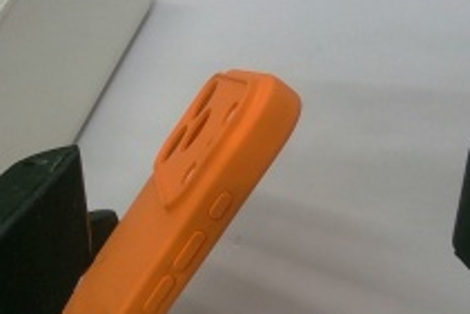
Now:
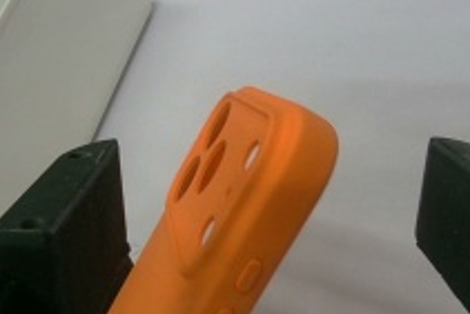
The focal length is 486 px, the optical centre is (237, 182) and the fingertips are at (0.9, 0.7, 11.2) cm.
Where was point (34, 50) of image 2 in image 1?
[36, 34]
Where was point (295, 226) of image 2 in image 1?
[262, 167]
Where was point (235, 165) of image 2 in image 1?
[216, 124]
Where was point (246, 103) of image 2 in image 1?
[230, 78]
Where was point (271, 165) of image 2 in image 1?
[245, 118]
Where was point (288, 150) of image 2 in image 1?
[261, 107]
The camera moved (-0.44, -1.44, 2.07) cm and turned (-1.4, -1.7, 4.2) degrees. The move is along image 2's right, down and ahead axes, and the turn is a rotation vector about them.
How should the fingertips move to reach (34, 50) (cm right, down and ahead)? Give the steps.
Match in image 1: (36, 34)
Lens distortion: small
Without the rotation = (36, 34) rotated by (1.4, 1.7, -4.2) degrees = (41, 37)
Disparity in y = 37 - 50 = -13 px
Pixels from centre = 37 - 182 = -145 px
Depth = (focal length · move down - pixels from centre · move ahead) / disparity = (486 · (-1.44) - (-145) · 2.07) / (-13) = (-699.84 - (-300.15)) / (-13) = -399.69 / (-13) = 30.7 cm
Right of the camera = (x - centre x) · depth / focal length = (34 - 237) · 30.7 / 486 = -12.8 cm
Down from the camera = (y - centre y) · depth / focal length = (50 - 182) · 30.7 / 486 = -8.3 cm
From the fingertips = (right, down, depth) - fingertips = (-12.8, -8.3, 30.7) - (0.9, 0.7, 11.2) = (-13.7, -9.0, 19.5) cm
Between the fingers? no
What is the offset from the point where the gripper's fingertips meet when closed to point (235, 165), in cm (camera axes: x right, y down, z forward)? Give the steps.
Match in image 1: (216, 124)
Lens distortion: small
Without the rotation = (216, 124) rotated by (1.4, 1.7, -4.2) degrees = (226, 113)
Disparity in y = 113 - 165 = -52 px
Pixels from centre = 113 - 182 = -69 px
Depth = (focal length · move down - pixels from centre · move ahead) / disparity = (486 · (-1.44) - (-69) · 2.07) / (-52) = (-699.84 - (-142.83)) / (-52) = -557.01 / (-52) = 10.7 cm
Right of the camera = (x - centre x) · depth / focal length = (235 - 237) · 10.7 / 486 = 0.0 cm
Down from the camera = (y - centre y) · depth / focal length = (165 - 182) · 10.7 / 486 = -0.4 cm
From the fingertips = (right, down, depth) - fingertips = (0.0, -0.4, 10.7) - (0.9, 0.7, 11.2) = (-0.9, -1.1, -0.5) cm
Between the fingers? maybe
